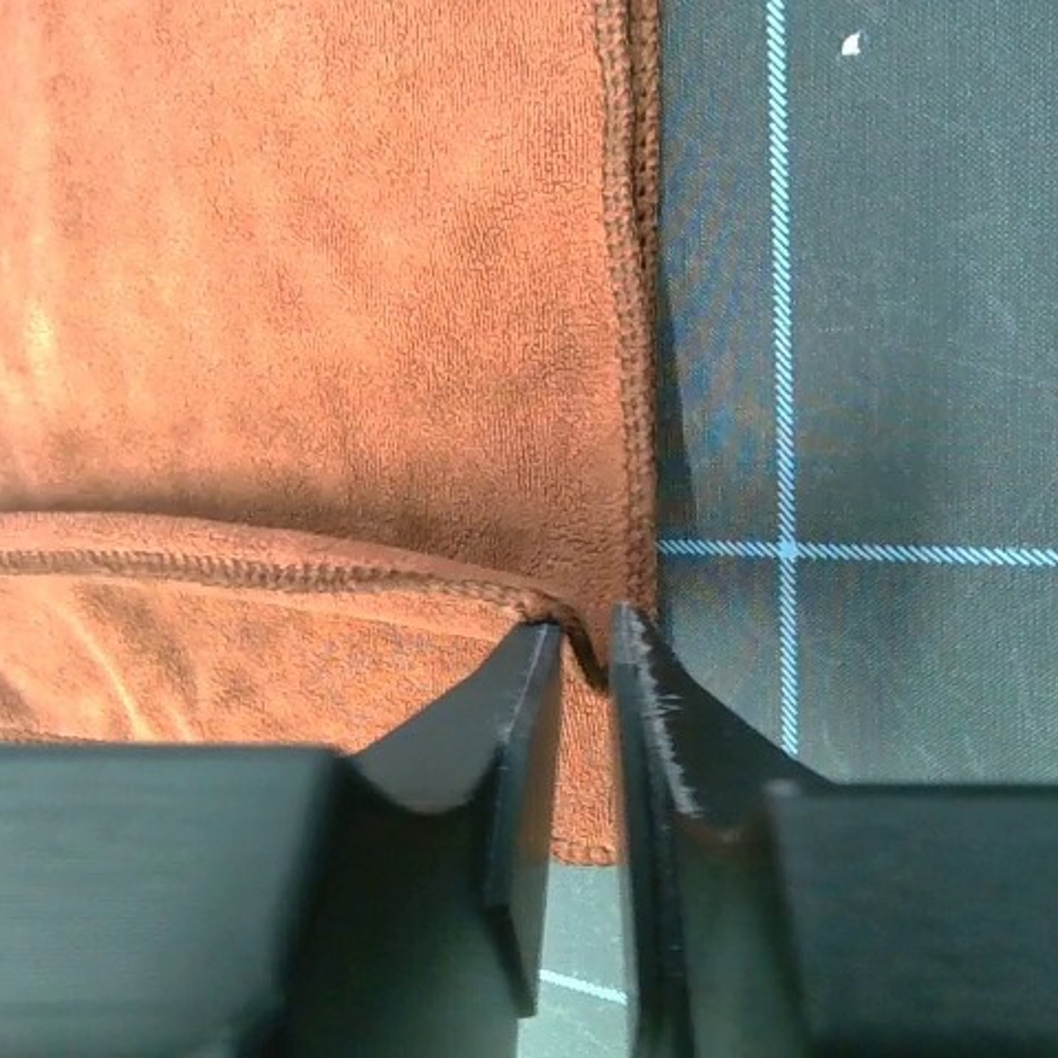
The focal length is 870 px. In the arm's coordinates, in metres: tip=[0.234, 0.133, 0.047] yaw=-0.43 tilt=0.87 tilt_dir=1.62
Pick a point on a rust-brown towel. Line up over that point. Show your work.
Rust-brown towel: at (270, 287)
Going straight down, the gripper lands at: (666, 595)
Offset right in the image ≈ -0.100 m
Offset up in the image ≈ 0.067 m
Image right, in the arm's axes = (cos(yaw), sin(yaw)) = (cos(-0.43), sin(-0.43)) = (0.909, -0.417)
Image up, in the arm's axes = (-sin(yaw), cos(yaw)) = (0.417, 0.909)
Move = offset right × image right + offset up × image up = -0.100 × (0.909, -0.417) + 0.067 × (0.417, 0.909) = (-0.063, 0.103) m
Target = tip + move = (0.234, 0.133) + (-0.063, 0.103) = (0.171, 0.236) m
Distance to move = √((-0.063)² + 0.103²) = 0.121 m
Already lined up (within 0.02 m)? 0.121 ≥ 0.02, so no
